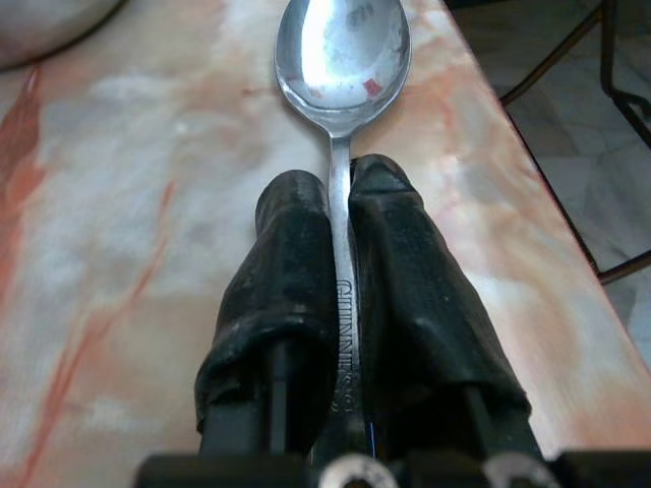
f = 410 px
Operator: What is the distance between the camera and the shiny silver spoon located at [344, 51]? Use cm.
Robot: approx. 13.4 cm
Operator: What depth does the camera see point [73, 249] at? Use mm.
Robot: approx. 110 mm
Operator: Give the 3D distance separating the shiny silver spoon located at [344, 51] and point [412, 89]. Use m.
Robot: approx. 0.026 m
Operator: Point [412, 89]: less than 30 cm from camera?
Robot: yes
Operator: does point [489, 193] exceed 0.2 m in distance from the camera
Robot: no
